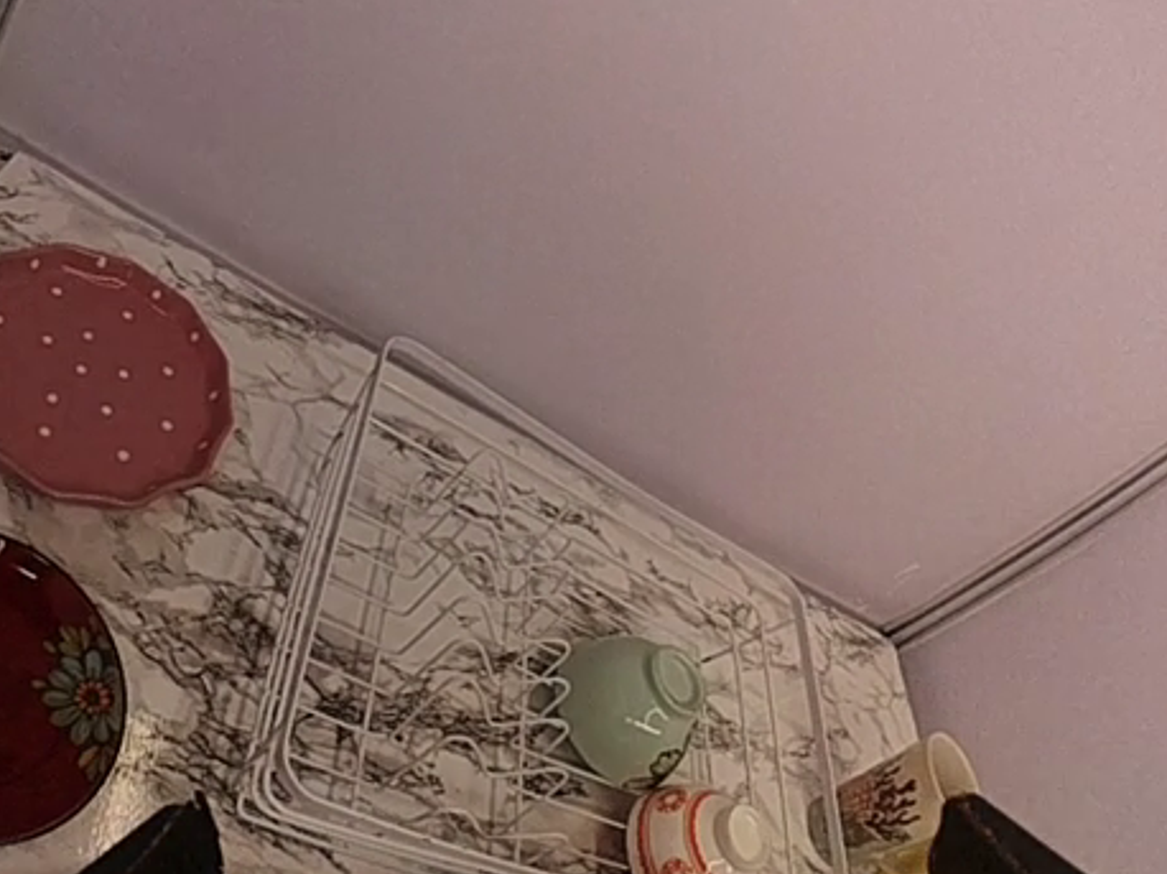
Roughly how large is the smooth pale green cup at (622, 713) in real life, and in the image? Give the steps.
Real span ≈ 9.8 cm
Opposite edges: (602, 776), (647, 640)
Span in the image = √((647 - 602)² + (776 - 640)²) = 143 px
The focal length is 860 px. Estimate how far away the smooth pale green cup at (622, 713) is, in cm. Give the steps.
Depth = focal length · real span / span in the image = 860 · 9.8 / 143 = 58.9 cm
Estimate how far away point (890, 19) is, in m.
0.536
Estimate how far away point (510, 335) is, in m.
0.721
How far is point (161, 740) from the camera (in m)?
0.390
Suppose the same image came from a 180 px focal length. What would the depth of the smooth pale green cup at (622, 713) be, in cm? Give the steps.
Depth = focal length · real span / span in the image = 180 · 9.8 / 143 = 12.3 cm
